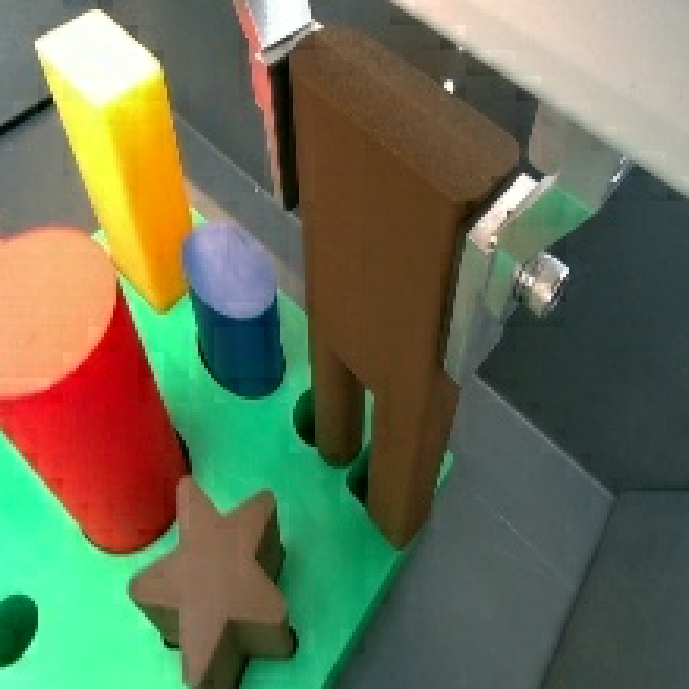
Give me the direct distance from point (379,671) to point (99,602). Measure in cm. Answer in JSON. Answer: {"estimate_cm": 13.5}
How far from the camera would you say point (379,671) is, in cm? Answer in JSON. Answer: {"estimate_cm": 24.7}
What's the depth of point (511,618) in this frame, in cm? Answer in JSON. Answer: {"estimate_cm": 26.2}
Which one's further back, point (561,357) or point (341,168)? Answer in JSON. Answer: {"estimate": "point (561,357)"}
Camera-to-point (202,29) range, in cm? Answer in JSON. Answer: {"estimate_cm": 37.8}
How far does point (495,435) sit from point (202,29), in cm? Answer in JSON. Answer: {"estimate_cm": 31.1}
